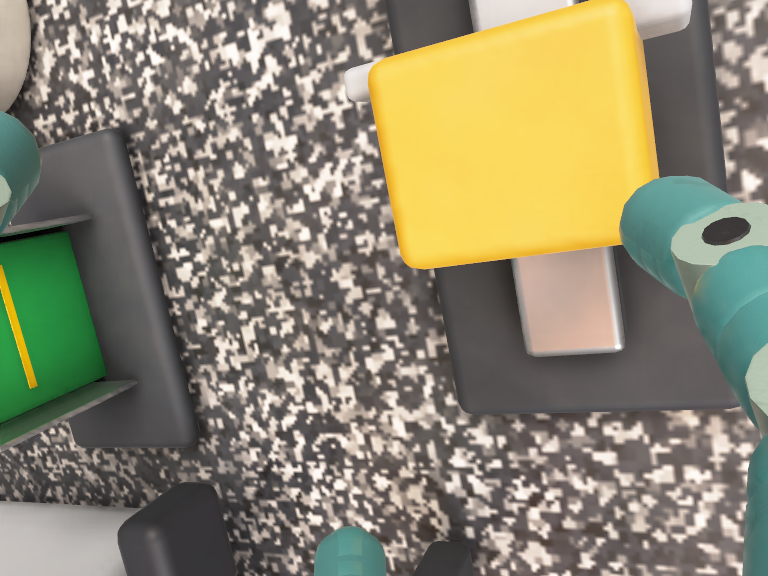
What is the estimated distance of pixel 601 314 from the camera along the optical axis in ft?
0.745

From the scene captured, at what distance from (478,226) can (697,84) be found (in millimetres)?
100

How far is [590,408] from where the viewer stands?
0.254 metres

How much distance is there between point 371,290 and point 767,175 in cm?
15.9

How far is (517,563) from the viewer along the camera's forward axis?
11.71 inches

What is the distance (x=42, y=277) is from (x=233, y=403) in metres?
0.113

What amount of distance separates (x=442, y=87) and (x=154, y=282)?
215 millimetres

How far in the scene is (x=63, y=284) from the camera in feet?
1.098

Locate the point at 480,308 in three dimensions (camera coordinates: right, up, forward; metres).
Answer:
(0.038, -0.008, 0.261)

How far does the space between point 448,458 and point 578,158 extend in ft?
0.581

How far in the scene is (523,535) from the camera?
293 mm

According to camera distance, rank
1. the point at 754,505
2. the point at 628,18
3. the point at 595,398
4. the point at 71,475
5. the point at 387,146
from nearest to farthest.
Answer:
the point at 754,505 → the point at 628,18 → the point at 387,146 → the point at 595,398 → the point at 71,475

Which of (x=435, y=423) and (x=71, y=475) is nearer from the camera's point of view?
(x=435, y=423)

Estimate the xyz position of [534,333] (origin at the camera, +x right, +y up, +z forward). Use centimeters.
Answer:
(5.5, -1.7, 23.8)

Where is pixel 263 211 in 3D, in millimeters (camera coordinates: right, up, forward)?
(-57, 36, 308)

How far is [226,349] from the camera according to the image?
336mm

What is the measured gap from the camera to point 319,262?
302 millimetres

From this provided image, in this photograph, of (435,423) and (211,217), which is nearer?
(435,423)

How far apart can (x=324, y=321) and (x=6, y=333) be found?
5.82 inches

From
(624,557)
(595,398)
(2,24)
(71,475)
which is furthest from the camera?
(71,475)

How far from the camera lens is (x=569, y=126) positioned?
16.0 cm

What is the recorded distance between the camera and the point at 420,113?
0.174m
